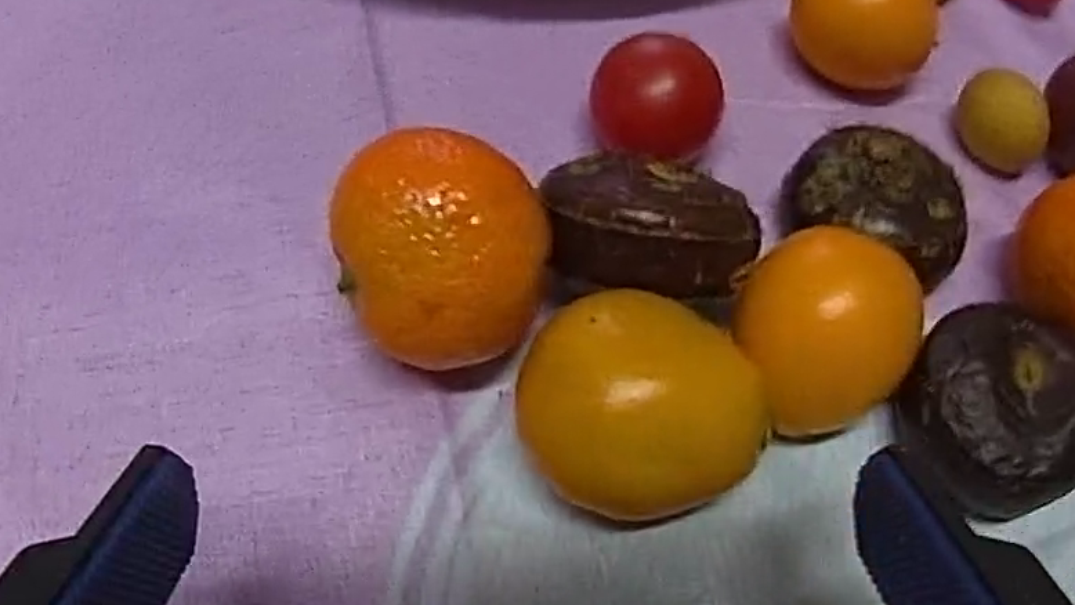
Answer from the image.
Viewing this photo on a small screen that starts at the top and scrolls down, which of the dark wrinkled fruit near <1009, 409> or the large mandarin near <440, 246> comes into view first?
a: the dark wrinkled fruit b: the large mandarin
b
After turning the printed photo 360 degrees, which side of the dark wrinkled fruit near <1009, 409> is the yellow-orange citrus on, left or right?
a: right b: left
b
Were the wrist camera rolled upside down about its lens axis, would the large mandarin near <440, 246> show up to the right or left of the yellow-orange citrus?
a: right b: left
a
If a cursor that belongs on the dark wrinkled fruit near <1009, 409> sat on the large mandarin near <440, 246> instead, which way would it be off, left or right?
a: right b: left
b
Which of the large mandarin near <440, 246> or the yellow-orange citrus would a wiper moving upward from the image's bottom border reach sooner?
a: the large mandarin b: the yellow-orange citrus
b
